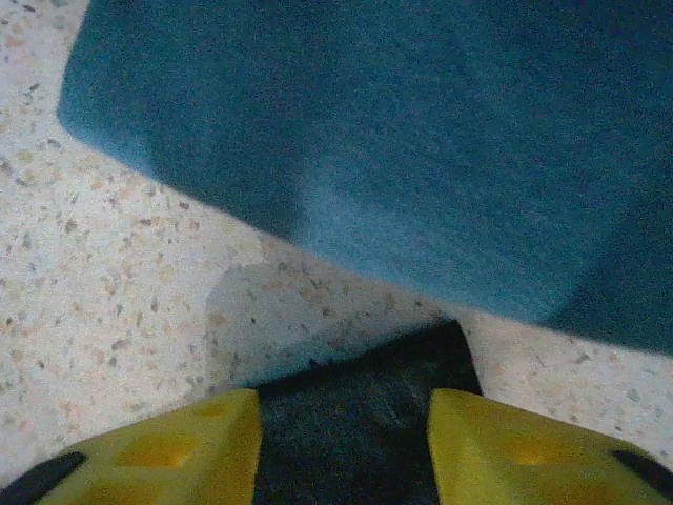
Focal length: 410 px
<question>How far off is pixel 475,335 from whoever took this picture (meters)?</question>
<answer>Roughly 0.100 meters.</answer>
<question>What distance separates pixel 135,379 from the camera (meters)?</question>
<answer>Somewhere near 0.102 meters.</answer>
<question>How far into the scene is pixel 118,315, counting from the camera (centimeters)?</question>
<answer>It's about 9.9 centimeters away.</answer>
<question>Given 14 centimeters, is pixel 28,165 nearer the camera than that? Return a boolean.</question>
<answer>True</answer>
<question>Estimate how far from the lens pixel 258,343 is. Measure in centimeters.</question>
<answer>Pixel 258,343 sits about 10.0 centimeters away.</answer>
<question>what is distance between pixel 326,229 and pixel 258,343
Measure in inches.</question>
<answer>Roughly 1.9 inches in a straight line.</answer>
